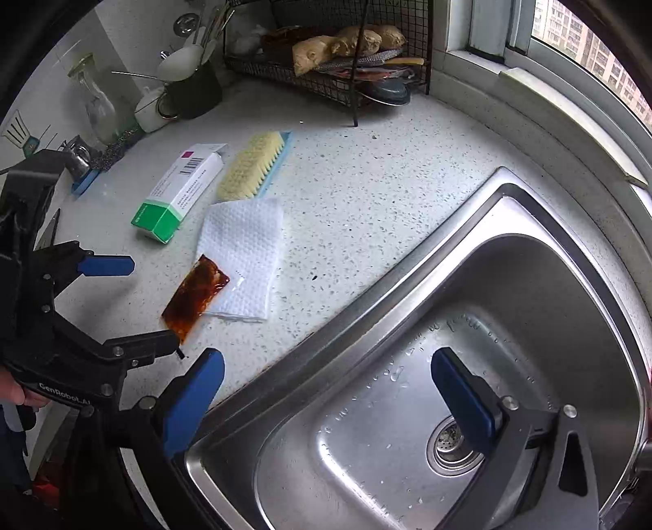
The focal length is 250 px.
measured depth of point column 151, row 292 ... 202 millimeters
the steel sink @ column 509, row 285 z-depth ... 244 millimeters
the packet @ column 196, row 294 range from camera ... 186 millimeters
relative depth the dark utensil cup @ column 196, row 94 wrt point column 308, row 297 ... 110 millimeters
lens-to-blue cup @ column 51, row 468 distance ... not in the image
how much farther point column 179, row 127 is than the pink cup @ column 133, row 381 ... not in the image
